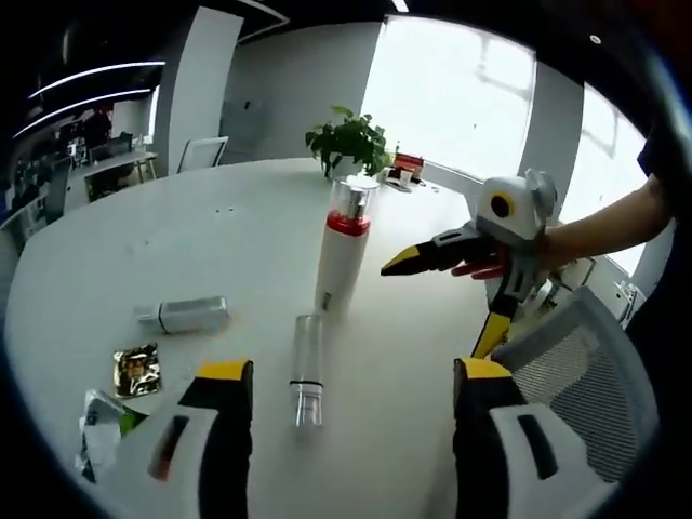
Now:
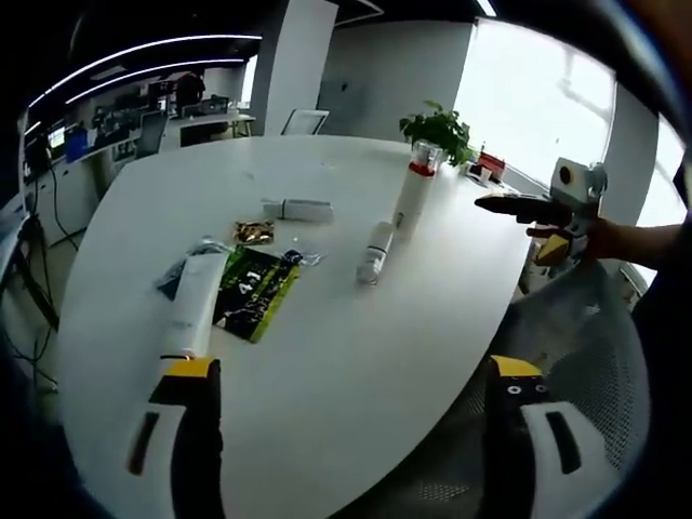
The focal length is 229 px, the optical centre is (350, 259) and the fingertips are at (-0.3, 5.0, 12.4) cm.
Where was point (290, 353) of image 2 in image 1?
out of view
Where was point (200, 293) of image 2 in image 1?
out of view
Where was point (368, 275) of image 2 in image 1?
[307, 432]
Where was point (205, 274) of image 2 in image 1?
out of view
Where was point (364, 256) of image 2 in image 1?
[293, 399]
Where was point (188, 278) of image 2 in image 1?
out of view
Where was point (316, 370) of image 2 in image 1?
out of view
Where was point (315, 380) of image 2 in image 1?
out of view
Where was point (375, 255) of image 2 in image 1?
[309, 396]
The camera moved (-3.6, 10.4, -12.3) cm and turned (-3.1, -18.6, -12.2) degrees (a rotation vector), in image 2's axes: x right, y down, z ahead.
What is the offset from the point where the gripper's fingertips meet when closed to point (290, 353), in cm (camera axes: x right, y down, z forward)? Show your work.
Match in image 1: out of view, so can't triangulate
Estimated depth ≈ 19.6 cm
Right of the camera ≈ -5.6 cm
Down from the camera ≈ 8.8 cm
Offset = (right, down, depth) - fingertips = (-5.6, 8.8, 19.6) - (-0.3, 5.0, 12.4) = (-5.3, 3.8, 7.2) cm
Would the fingertips close on that exact spot? no
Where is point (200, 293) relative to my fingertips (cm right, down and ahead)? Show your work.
Match in image 1: out of view, so can't triangulate
Estimated depth ≈ 19.5 cm
Right of the camera ≈ -15.3 cm
Down from the camera ≈ 3.5 cm
Offset = (right, down, depth) - fingertips = (-15.3, 3.5, 19.5) - (-0.3, 5.0, 12.4) = (-15.0, -1.5, 7.1) cm
Would the fingertips close on that exact spot? no
